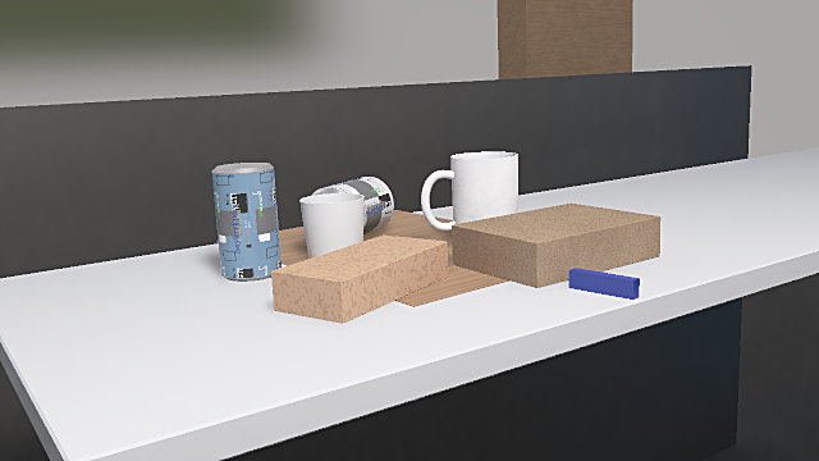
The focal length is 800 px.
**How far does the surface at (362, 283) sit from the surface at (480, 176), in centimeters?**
27.4

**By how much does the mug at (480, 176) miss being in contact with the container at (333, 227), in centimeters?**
6.8

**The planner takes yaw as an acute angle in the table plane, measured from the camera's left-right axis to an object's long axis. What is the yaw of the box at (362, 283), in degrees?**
55

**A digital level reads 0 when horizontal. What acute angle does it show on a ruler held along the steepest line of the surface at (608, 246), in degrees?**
90

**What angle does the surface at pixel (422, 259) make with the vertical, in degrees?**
1

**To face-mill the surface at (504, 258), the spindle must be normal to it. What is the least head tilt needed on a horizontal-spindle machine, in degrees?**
0

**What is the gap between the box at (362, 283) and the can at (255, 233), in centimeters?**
9.0

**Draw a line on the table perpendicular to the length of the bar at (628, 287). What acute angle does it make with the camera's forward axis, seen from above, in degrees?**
44

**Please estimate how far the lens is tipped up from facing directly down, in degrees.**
79

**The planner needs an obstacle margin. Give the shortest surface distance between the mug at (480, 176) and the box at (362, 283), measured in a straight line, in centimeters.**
9.7

